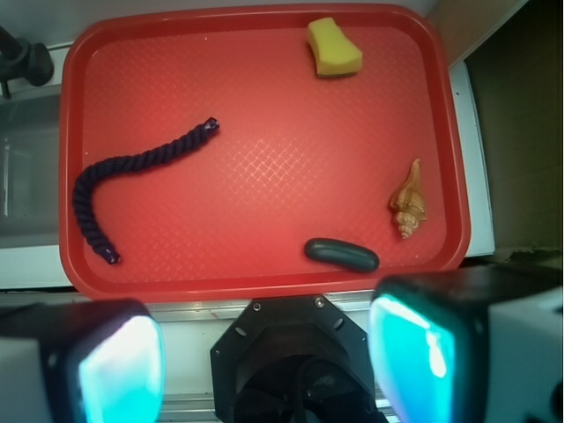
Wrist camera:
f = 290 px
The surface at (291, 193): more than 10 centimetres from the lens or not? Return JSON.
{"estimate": true}
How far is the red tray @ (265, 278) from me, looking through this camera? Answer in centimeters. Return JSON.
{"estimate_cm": 27.7}
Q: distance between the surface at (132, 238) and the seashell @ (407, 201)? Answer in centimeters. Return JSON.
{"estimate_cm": 26.9}
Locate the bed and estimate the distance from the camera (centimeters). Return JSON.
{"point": null, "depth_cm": null}
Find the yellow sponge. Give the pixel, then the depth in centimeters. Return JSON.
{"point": [334, 48], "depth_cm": 28.4}
